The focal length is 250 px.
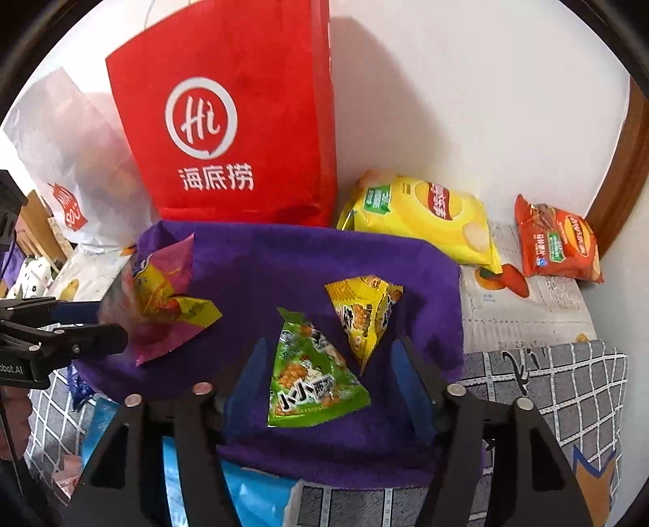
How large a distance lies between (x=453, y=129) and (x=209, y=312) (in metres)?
0.329

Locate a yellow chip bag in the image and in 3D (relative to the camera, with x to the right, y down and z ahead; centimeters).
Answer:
(422, 219), at (9.7, -5.8, 24.4)

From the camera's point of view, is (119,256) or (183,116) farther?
(119,256)

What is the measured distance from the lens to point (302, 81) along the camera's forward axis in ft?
0.454

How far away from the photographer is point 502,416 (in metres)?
0.060

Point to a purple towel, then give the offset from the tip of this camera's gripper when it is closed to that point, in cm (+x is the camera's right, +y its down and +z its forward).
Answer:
[284,264], offset (-4.7, -4.8, 12.0)

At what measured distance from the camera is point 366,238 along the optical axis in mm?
236

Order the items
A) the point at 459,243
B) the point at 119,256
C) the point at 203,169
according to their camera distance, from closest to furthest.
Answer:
1. the point at 203,169
2. the point at 459,243
3. the point at 119,256

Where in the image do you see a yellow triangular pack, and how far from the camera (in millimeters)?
(364,311), 163 millimeters

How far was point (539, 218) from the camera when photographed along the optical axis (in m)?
0.245

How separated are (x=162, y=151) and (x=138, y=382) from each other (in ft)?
0.759

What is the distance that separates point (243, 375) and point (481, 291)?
0.246m

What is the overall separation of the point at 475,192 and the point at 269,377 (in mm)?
341

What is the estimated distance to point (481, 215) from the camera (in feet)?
0.849

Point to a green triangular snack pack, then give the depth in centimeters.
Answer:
[312, 373], 14.9 centimeters

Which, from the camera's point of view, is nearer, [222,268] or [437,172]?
[222,268]

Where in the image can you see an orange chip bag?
[556,243]

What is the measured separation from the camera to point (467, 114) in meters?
0.218

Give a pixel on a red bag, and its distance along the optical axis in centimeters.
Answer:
(235, 121), 17.1 centimeters

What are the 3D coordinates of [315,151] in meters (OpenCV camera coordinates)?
(-0.011, -0.101, 0.185)

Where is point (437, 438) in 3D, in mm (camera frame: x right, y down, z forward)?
(33, 51, 60)

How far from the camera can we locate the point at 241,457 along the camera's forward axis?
0.109 meters

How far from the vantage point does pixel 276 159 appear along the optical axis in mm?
195
